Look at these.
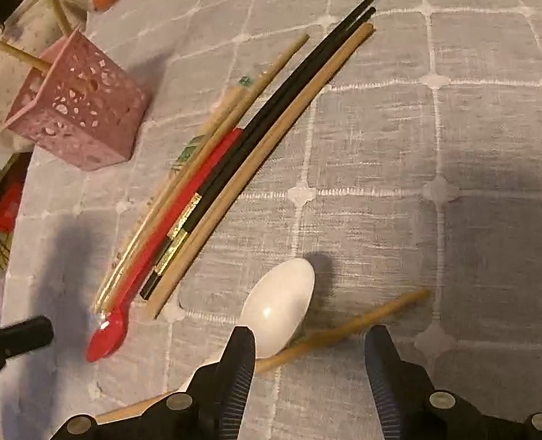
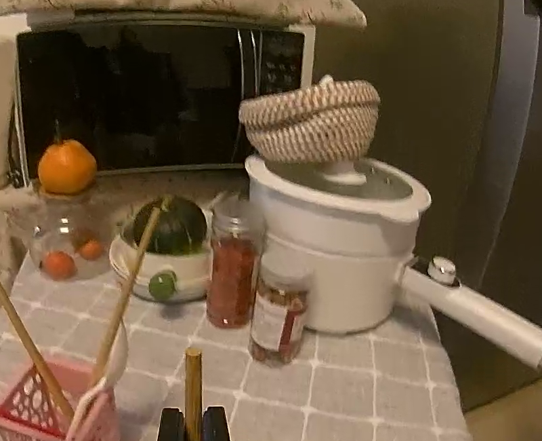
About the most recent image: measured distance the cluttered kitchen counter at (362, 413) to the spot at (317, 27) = 87.3 cm
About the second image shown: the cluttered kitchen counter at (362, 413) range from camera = 39.2 cm
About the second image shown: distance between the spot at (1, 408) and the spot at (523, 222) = 67.9 cm
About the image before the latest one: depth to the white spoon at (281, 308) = 14.0 cm
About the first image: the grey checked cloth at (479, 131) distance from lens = 14.9 cm
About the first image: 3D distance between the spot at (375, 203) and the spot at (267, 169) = 6.7 cm
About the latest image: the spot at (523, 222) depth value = 55.7 cm
